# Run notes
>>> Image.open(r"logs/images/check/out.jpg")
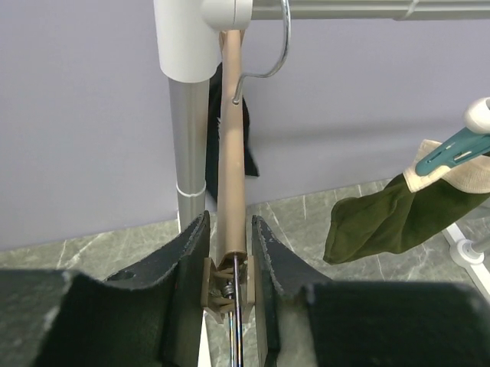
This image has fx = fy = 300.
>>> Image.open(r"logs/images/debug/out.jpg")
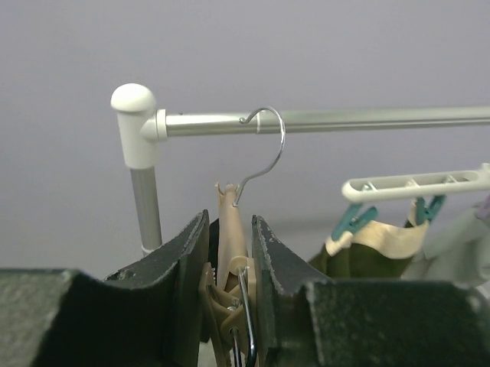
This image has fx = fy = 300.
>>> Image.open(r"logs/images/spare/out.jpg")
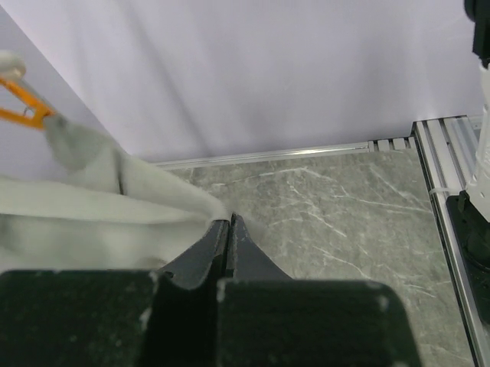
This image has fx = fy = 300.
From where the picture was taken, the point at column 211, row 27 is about 20.4 inches away.
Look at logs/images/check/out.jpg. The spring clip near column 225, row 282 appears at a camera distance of 4.9 inches.
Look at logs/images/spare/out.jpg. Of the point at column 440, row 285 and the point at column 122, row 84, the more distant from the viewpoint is the point at column 122, row 84.
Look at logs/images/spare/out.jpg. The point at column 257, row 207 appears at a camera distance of 23.7 inches.
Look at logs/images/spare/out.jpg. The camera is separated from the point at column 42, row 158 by 23.8 inches.
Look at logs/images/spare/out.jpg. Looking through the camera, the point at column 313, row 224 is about 21.3 inches away.
